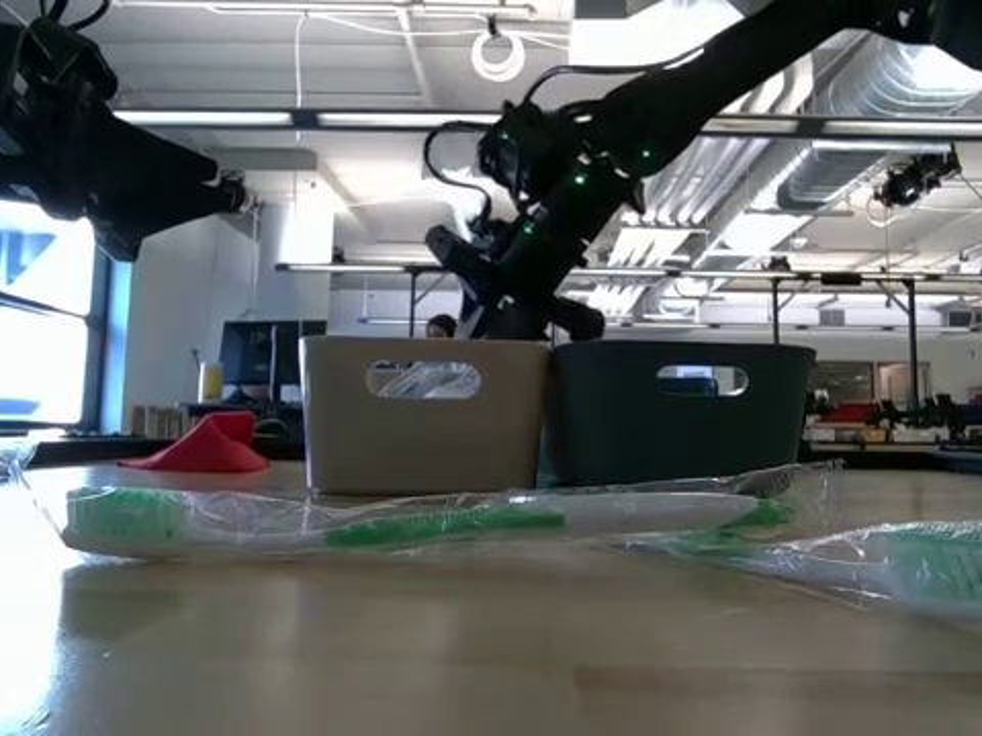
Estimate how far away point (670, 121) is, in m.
0.522
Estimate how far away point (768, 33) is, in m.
0.508
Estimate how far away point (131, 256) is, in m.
0.467
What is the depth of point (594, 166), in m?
0.548
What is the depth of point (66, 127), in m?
0.354
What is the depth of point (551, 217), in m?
0.556
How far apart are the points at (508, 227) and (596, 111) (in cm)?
12.4
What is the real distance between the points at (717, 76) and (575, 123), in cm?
11.4
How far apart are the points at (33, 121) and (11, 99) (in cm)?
4.1
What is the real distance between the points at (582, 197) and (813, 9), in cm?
21.6
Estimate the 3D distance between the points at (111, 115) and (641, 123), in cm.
36.3
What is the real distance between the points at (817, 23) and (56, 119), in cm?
50.2
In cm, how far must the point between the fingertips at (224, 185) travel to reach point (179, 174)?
3.4
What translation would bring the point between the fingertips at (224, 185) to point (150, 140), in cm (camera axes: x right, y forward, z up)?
-2.6, -3.6, 1.6
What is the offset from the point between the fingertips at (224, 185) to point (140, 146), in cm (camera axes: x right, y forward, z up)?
-3.1, -3.8, 1.2
